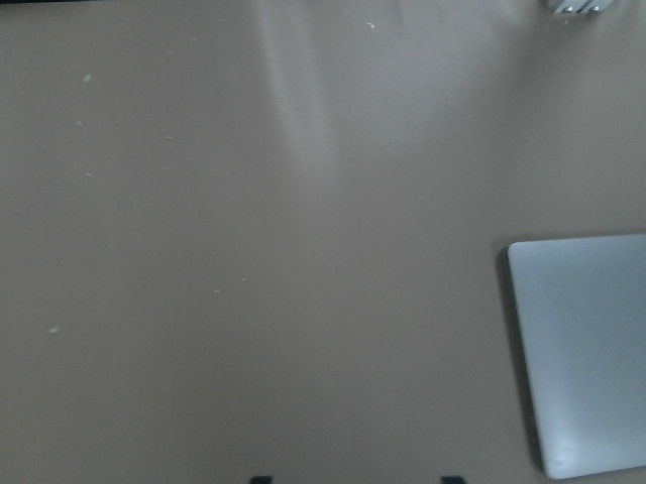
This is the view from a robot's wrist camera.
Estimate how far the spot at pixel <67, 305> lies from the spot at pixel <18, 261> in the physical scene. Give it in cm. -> 5.1cm
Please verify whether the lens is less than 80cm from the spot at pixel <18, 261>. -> yes
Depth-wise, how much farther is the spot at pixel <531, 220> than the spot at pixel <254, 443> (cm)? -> 7.9cm
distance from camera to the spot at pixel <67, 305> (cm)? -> 36.9cm
